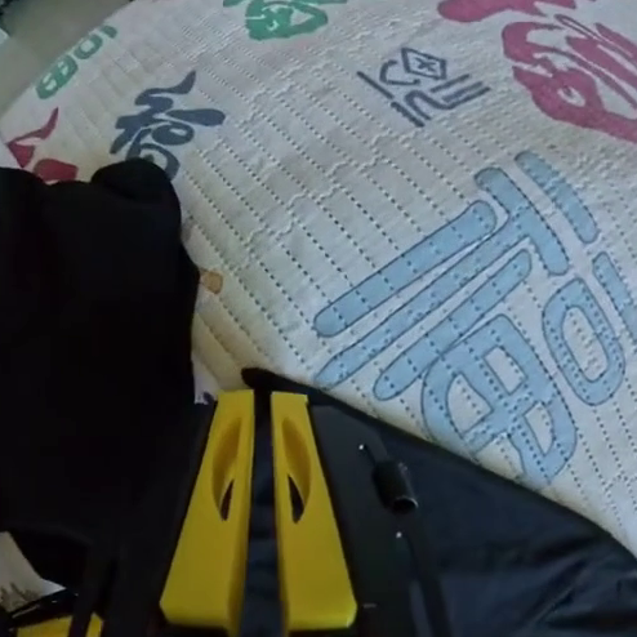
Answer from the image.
How far away does the spot at (101, 284) sit from the point where this was shot? Answer in cm. Round it. Write numbers in words.
Twelve centimetres
Q: distance between the spot at (101, 284) and the spot at (80, 299)? Answer in cm. Round it. Write numbers in words.
One centimetre
What depth would a depth sensor at the camera report for the spot at (503, 584)? Answer in cm. Round it. Write numbers in words.
Eleven centimetres
Checking: how far is the spot at (539, 556) from my camera right now? Answer in cm. Round it. Write numbers in words.
Eleven centimetres
